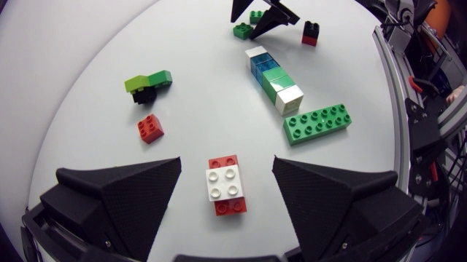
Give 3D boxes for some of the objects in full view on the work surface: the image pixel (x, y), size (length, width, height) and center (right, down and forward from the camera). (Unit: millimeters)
1. white blue green block: [277, 84]; [115, 38, 32]; [55, -73, 230] mm
2. small green lego brick: [271, 89]; [34, 33, 32]; [63, -60, 223] mm
3. red lego brick: [149, 128]; [34, 32, 23]; [-122, -2, 226] mm

